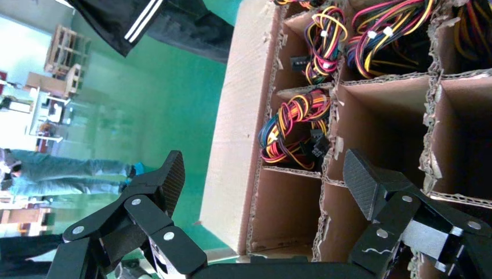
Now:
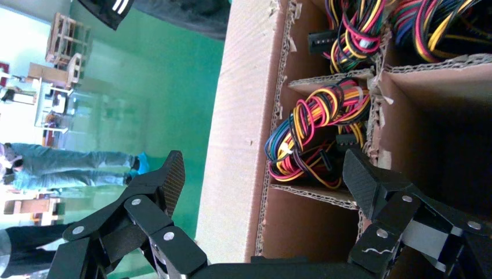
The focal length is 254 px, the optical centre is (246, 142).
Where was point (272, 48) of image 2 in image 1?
[265, 66]
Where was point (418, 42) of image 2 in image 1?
[358, 65]
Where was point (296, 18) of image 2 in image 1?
[283, 45]
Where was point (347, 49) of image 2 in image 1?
[316, 68]
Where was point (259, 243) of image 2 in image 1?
[252, 211]
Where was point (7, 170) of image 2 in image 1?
[5, 175]
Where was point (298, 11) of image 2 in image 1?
[285, 40]
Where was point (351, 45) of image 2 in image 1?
[318, 66]
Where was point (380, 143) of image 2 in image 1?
[336, 132]
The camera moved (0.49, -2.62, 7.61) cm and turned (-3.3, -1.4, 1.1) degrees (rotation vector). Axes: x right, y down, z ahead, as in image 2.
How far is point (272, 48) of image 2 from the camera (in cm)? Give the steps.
Same point in image 1: (265, 66)
Lens distortion: small
Without the rotation = (265, 66) rotated by (3.3, 1.4, -1.1) degrees = (270, 49)
Disparity in x = 270 − 272 = -2 px, too small to triangulate
Estimated depth ≈ 23.0 cm
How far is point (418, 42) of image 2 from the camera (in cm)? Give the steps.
Same point in image 1: (358, 65)
Lens distortion: small
Without the rotation = (358, 65) rotated by (3.3, 1.4, -1.1) degrees = (366, 45)
Disparity in x = 366 − 418 = -52 px
Pixels from centre = 366 − 246 = 120 px
Depth = (focal length × move right − pixels from centre × move ahead) ÷ disparity = (254 × 0.49 − 120 × 7.61) ÷ (-52) = (124.46 − 913.2) ÷ (-52) = -788.74 ÷ (-52) = 15.2 cm
